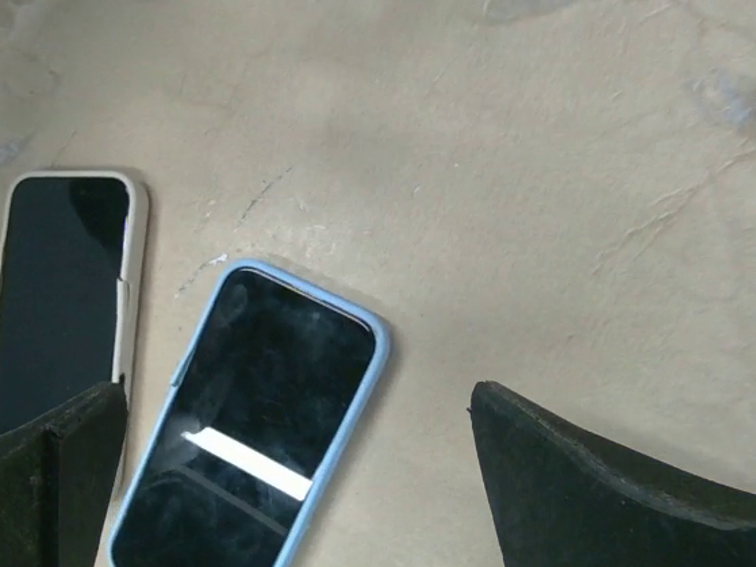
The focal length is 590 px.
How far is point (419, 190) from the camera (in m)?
0.224
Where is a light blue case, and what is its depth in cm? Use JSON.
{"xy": [275, 274], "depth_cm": 23.1}
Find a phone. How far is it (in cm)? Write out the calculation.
Position in the image: (283, 361)
Opposite edges: (159, 417), (320, 495)
Apparent size = √((320 - 159)² + (495 - 417)²) = 179 px
Real size ≈ 7.5 cm
Depth = focal length · real size / apparent size = 590 · 7.5 / 179 = 24.7 cm
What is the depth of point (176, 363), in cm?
25.7
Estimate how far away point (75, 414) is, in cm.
11.7
